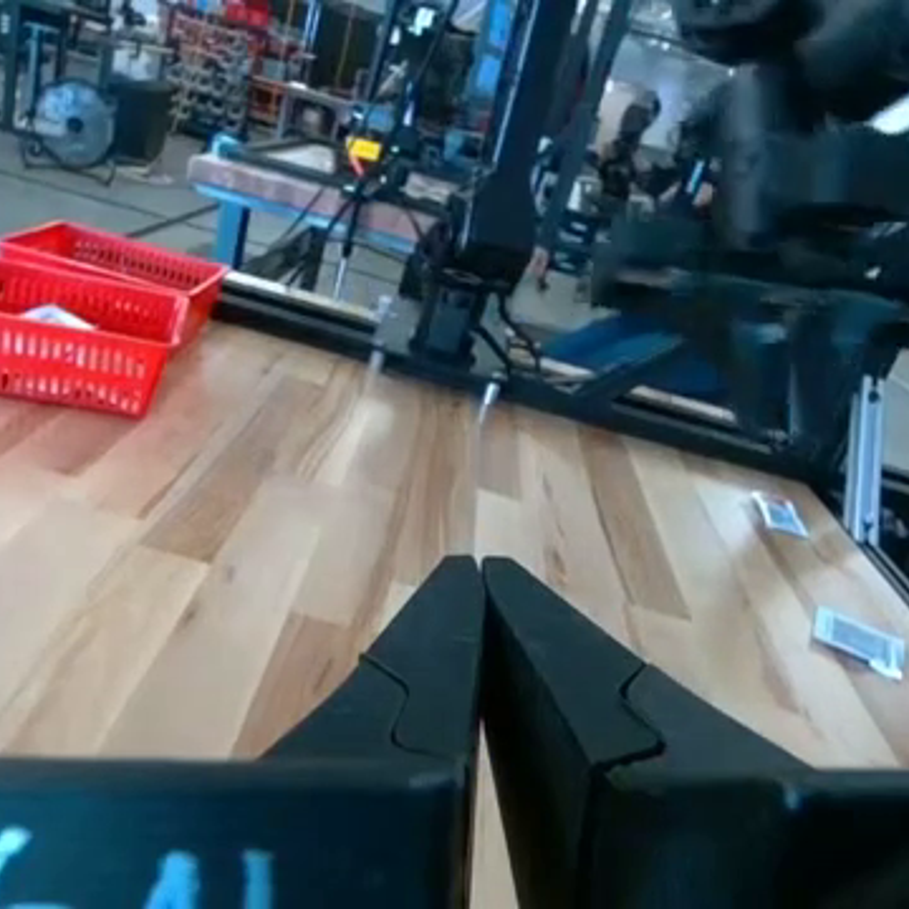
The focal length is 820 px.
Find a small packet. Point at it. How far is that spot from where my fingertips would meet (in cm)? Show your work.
Where the fingertips would meet: pixel (490, 607), depth ≈ 11.0 cm
Small packet: pixel (844, 635), depth ≈ 50.4 cm
Ahead = object depth − fingertip depth = 50.4 − 11.0 = 39.4 cm
Right of the fingertips ≈ 25.6 cm
Down from the fingertips ≈ 8.7 cm
Total distance = √(ahead² + right² + down²) = √(39.4² + 25.6² + 8.7²) = 47.8 cm
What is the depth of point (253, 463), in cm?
51.5
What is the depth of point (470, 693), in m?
0.068
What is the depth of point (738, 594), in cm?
52.0
